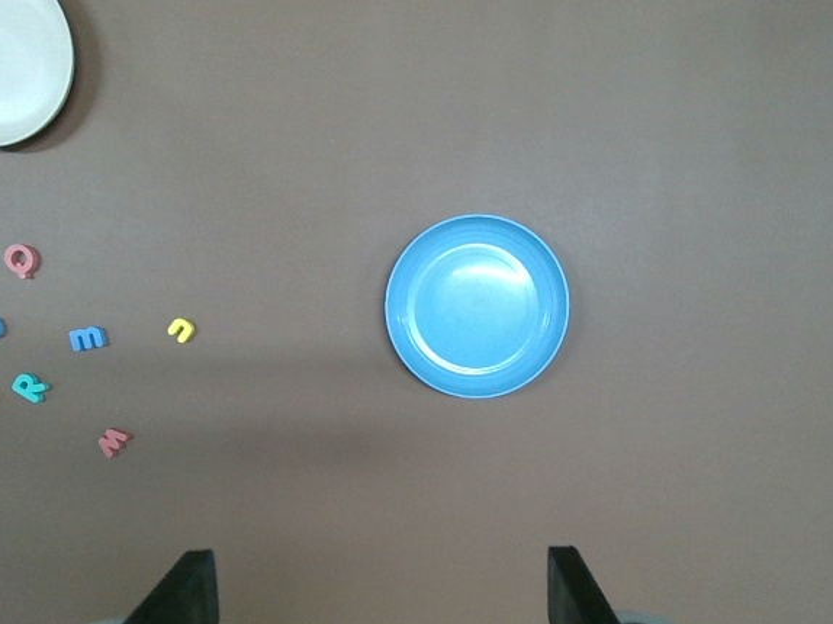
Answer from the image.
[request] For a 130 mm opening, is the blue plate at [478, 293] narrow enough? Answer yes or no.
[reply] No.
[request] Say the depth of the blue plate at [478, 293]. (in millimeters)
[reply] 618 mm.
